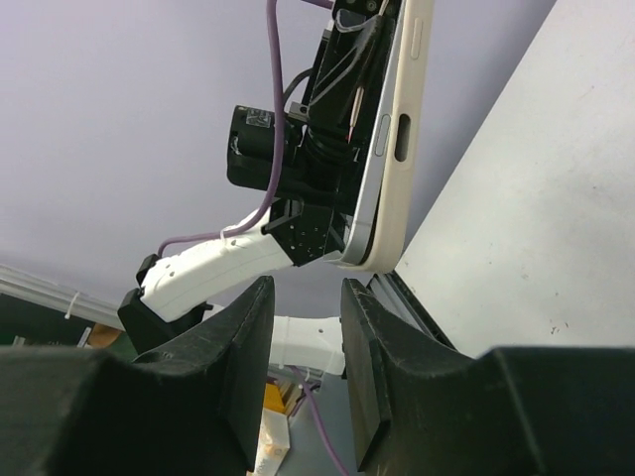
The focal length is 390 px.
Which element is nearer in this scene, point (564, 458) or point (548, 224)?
point (564, 458)

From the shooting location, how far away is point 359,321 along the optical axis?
99 mm

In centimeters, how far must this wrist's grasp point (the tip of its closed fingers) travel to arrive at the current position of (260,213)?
24.4

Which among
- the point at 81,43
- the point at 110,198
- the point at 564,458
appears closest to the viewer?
the point at 564,458

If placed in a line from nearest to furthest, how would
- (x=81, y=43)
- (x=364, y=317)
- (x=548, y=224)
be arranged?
(x=364, y=317)
(x=548, y=224)
(x=81, y=43)

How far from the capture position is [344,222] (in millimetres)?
385

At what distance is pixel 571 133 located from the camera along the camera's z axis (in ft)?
1.688

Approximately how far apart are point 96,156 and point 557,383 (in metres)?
0.763

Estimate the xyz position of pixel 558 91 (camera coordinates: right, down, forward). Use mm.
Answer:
(357, -213, 568)

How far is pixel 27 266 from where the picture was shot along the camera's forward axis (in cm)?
72.1

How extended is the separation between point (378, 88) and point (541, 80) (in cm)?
53.1

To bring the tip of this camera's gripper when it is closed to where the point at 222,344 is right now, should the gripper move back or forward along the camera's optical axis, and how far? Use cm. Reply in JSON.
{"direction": "back", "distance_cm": 6.7}

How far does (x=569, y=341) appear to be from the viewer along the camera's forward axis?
41.3 centimetres

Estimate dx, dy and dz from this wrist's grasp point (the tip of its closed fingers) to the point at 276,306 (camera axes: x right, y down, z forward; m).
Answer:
(-0.082, 0.134, 0.701)

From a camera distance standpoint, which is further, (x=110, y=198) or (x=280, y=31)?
(x=110, y=198)

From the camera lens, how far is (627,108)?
0.454 m

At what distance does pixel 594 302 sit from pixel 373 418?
16.86 inches

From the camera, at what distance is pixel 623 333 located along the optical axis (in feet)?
1.195

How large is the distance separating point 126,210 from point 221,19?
14.58 inches

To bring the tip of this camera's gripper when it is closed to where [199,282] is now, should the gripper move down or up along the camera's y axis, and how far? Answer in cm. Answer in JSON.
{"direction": "down", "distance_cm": 3.2}

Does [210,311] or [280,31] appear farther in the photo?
[280,31]

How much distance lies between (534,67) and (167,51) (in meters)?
0.602

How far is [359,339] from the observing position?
0.311 ft

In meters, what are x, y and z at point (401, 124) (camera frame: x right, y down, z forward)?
(0.036, -0.047, 0.163)

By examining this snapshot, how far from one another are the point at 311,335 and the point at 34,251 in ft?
1.826

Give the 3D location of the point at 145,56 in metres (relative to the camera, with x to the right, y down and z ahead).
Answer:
(-0.273, -0.291, 0.622)

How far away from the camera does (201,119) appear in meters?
0.673
